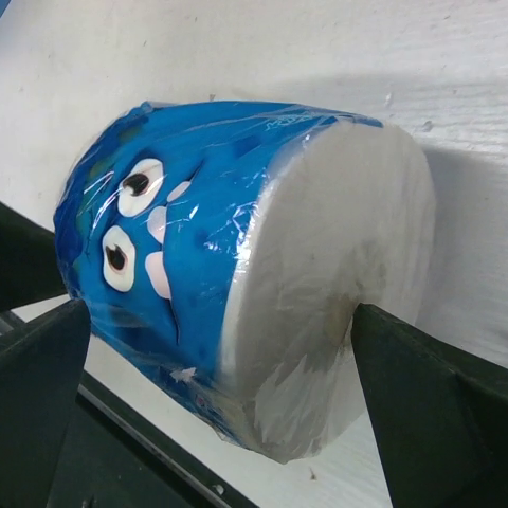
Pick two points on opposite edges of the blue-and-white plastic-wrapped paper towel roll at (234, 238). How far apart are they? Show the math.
True span ≈ 10.6 cm
Edge pixels: (85, 154), (355, 307)
Apparent span = √((355 − 85)² + (307 − 154)²) = 310 px
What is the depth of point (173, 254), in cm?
11.9
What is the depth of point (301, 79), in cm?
22.3
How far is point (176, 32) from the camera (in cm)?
29.1
